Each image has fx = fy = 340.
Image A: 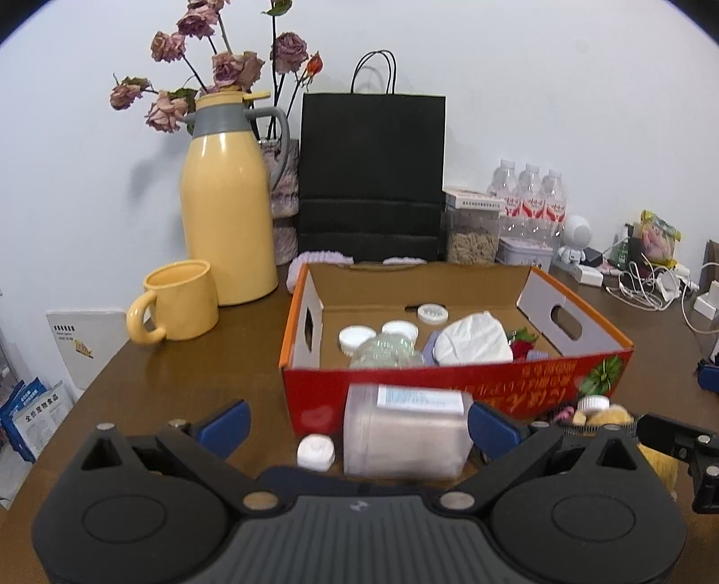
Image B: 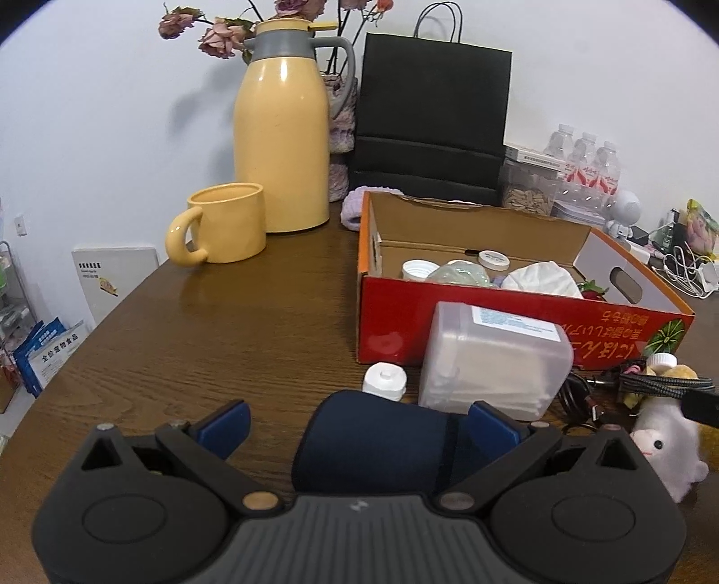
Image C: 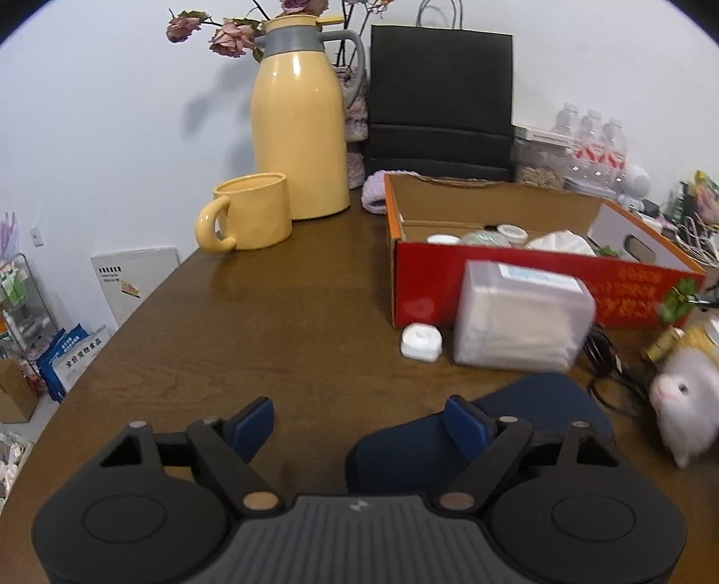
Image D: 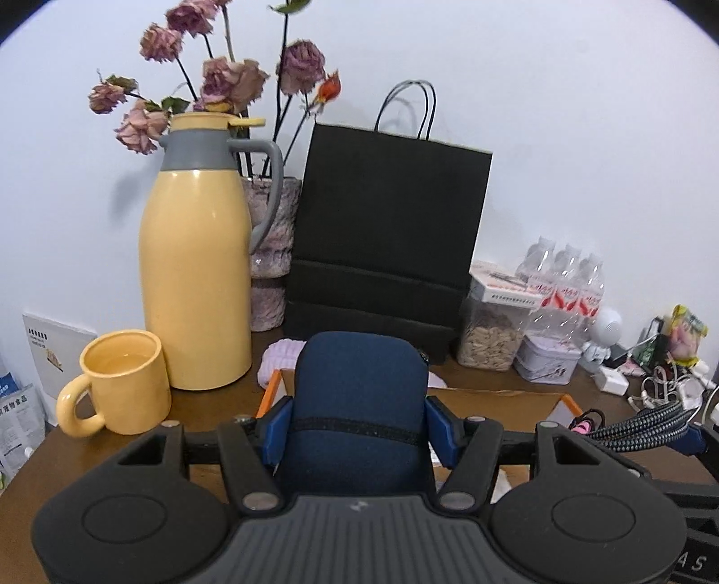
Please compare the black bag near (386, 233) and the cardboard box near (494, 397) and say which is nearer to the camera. cardboard box
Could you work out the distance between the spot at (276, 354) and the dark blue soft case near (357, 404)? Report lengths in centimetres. 26.4
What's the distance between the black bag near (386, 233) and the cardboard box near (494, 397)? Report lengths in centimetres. 25.5
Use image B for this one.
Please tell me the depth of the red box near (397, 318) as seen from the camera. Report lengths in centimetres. 20.8
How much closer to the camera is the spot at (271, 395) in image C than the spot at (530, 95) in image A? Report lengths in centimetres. 32.7
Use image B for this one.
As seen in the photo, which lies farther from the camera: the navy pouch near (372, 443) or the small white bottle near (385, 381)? small white bottle
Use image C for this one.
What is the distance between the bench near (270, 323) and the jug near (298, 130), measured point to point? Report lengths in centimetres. 27.7
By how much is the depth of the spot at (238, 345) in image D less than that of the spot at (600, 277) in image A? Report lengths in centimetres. 18.5
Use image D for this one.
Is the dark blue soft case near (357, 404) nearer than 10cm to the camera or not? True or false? false
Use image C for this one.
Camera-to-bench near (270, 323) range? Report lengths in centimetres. 26.1
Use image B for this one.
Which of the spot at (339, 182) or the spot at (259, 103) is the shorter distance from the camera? spot at (259, 103)
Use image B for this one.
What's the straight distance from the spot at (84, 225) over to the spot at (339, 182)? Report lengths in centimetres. 84.6
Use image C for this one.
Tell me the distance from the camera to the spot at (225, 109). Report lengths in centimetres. 58.9
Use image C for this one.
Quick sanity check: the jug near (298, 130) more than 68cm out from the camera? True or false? false
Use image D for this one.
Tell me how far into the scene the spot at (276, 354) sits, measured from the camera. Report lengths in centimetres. 37.0
